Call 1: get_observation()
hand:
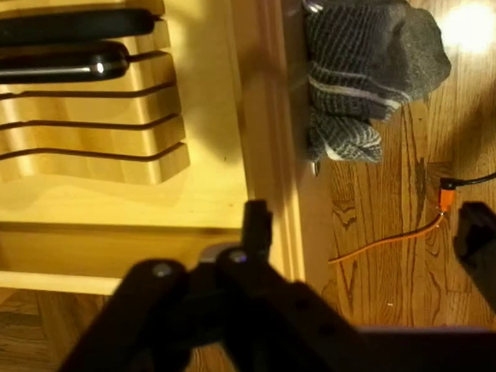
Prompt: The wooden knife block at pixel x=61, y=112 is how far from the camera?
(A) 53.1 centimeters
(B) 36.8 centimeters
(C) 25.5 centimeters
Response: B

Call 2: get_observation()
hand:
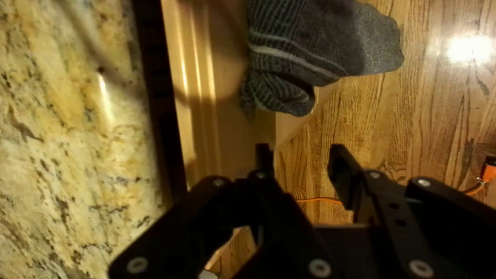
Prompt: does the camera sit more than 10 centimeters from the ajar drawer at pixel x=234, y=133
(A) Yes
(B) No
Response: A

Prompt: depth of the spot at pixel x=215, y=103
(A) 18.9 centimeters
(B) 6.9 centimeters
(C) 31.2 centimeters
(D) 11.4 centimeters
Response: A

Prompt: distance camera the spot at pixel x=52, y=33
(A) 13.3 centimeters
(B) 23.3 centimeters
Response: A

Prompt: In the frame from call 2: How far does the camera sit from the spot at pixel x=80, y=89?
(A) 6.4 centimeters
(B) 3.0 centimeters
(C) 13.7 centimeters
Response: C

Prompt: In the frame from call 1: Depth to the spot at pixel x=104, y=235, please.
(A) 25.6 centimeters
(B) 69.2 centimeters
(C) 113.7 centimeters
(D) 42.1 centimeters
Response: D

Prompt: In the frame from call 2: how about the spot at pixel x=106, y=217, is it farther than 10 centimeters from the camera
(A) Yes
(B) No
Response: A

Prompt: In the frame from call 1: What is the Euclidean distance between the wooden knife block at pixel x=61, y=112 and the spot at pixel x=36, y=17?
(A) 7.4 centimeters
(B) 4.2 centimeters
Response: A

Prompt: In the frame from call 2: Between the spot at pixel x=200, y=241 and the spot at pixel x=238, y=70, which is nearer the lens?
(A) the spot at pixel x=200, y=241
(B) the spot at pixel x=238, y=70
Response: A

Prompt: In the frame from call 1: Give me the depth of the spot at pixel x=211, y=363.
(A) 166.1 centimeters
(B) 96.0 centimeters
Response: A

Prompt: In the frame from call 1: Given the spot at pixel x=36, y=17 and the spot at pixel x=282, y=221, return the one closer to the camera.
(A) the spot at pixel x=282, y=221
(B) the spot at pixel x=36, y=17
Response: A

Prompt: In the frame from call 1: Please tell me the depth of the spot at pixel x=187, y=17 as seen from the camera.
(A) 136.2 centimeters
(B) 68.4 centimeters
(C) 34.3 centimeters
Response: C

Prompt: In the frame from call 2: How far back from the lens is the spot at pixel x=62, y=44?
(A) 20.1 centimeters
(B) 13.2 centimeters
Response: B

